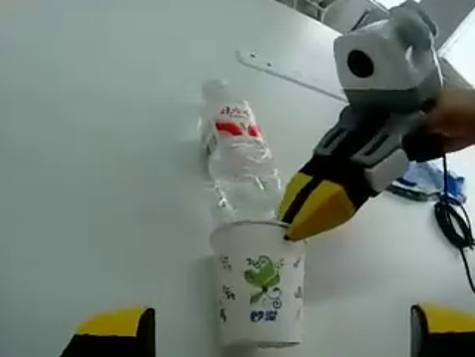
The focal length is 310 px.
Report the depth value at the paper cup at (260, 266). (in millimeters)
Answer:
191 millimeters.
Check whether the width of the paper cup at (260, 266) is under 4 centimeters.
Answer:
No.
